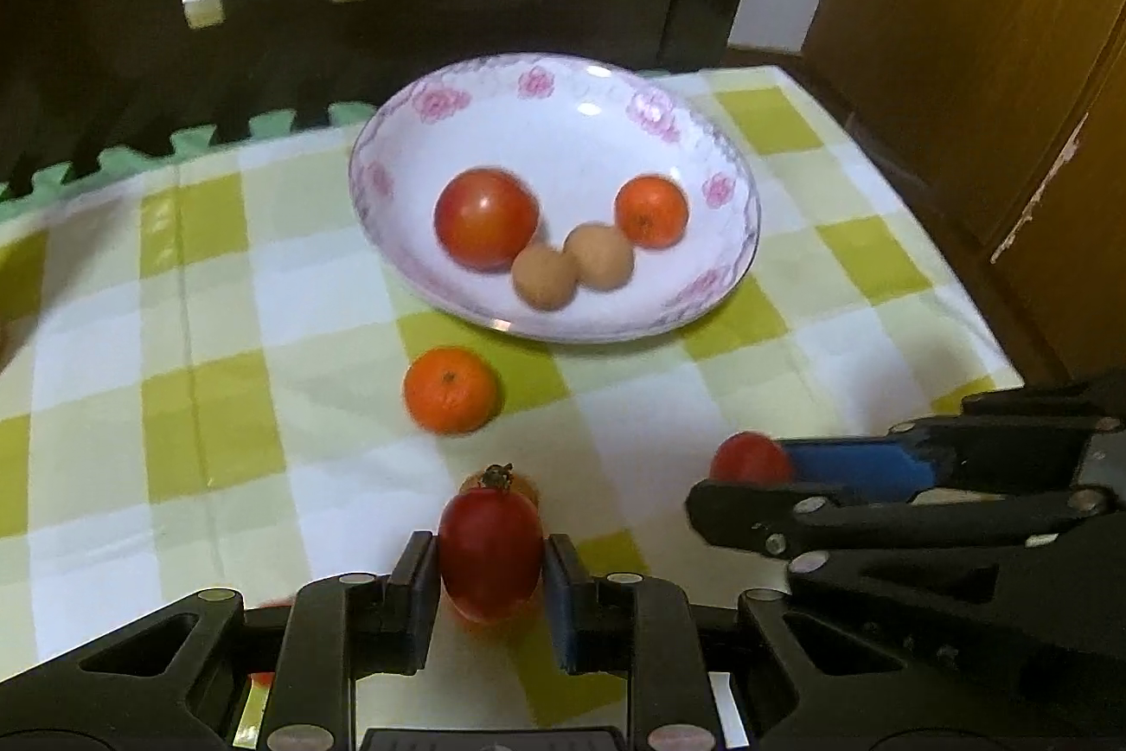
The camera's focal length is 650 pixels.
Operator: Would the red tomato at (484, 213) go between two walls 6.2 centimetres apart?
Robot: Yes
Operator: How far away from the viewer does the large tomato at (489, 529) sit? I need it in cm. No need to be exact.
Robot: 15 centimetres
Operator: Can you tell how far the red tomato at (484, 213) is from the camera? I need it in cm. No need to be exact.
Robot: 24 centimetres
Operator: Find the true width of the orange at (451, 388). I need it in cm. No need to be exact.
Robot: 3 centimetres
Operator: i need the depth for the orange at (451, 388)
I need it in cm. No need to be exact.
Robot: 23 centimetres
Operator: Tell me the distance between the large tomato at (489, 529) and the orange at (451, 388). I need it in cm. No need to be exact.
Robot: 9 centimetres
